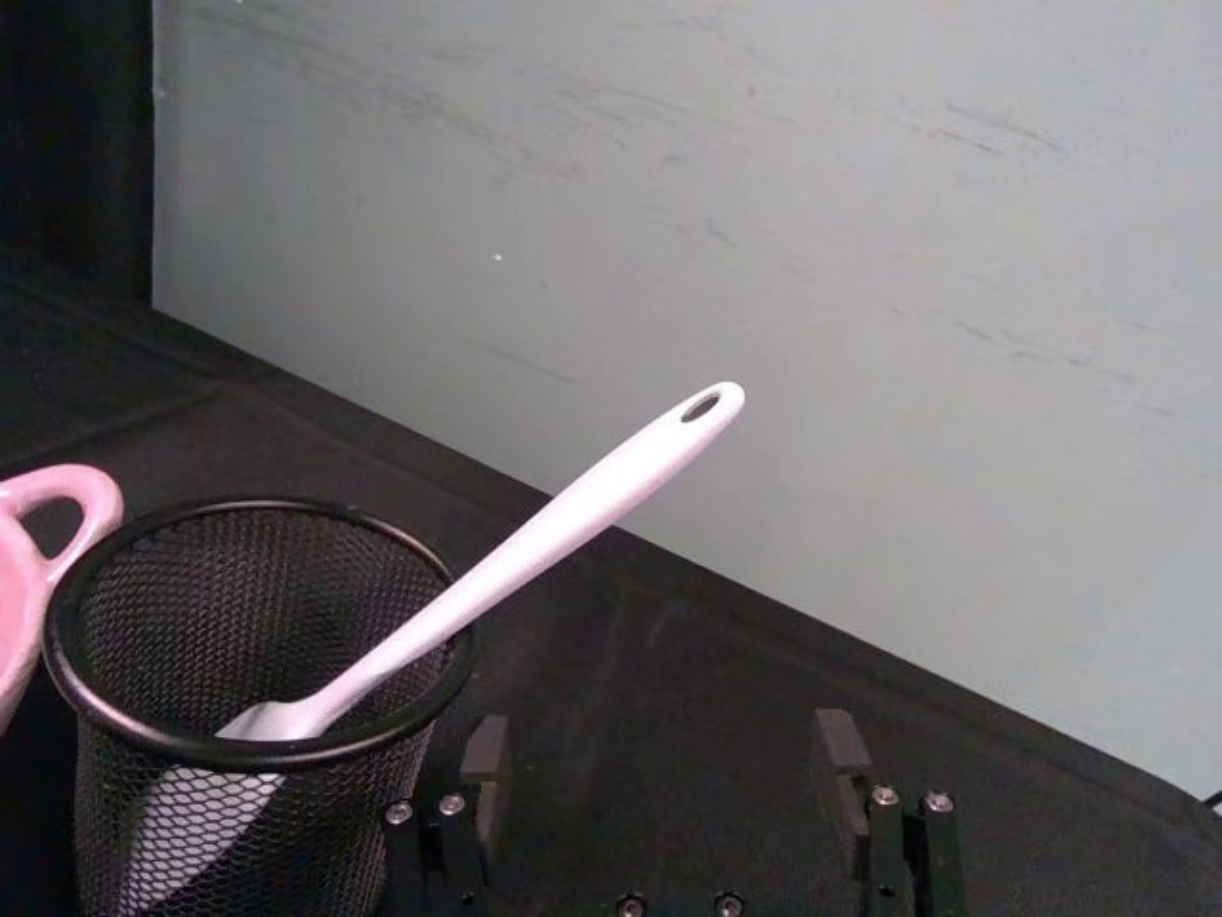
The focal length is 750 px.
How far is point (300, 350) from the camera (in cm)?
84.9
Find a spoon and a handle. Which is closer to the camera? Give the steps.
Spoon: pixel (205, 822), depth ≈ 15.0 cm
Handle: pixel (646, 459), depth ≈ 17.5 cm
Compare the depths: 15.0 < 17.5
Answer: spoon
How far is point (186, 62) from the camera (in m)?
0.77
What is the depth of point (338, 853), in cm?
17.2
